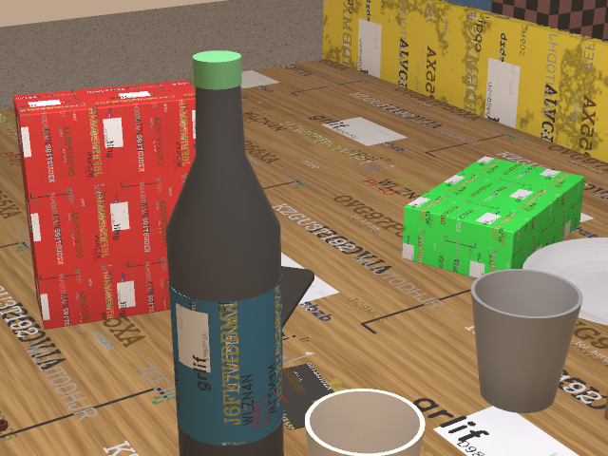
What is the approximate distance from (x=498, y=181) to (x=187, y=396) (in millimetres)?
534

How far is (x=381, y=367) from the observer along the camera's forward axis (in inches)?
34.53

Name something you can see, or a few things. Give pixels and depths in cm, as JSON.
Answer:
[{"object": "cup", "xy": [522, 342], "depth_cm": 77.7}, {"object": "box", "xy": [104, 195], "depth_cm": 91.0}]

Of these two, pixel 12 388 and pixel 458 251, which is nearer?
pixel 12 388

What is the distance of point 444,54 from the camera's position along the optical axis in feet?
5.208

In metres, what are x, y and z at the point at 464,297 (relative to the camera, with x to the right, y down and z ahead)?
(0.154, 0.067, 0.995)

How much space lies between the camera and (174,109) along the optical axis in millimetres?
902

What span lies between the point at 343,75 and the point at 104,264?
91.3 cm

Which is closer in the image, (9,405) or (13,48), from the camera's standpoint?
(9,405)

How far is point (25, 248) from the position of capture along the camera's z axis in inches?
43.54

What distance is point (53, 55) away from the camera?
14.640ft

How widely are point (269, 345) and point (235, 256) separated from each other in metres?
0.076

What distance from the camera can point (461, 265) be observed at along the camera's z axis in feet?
3.411

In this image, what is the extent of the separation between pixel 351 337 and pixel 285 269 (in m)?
0.140

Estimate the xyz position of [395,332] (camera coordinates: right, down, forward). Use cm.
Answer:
(8.3, 9.4, 93.4)

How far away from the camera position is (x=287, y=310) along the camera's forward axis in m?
0.956

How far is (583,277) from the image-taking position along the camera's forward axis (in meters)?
1.026

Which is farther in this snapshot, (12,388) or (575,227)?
(575,227)
